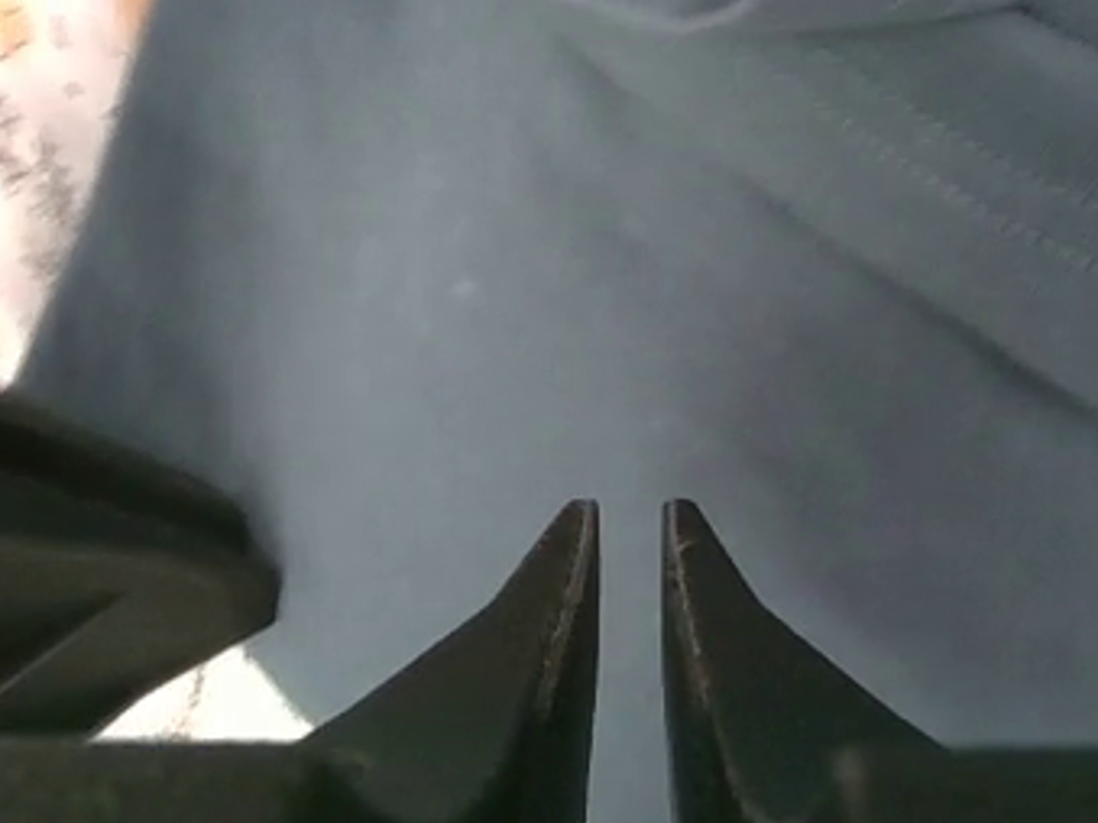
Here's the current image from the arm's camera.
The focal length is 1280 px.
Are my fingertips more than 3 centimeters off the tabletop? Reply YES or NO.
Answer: YES.
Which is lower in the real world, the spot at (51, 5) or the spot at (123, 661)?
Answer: spot at (51, 5)
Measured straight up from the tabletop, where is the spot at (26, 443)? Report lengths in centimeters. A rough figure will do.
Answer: 5
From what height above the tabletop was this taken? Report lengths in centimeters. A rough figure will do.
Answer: 17
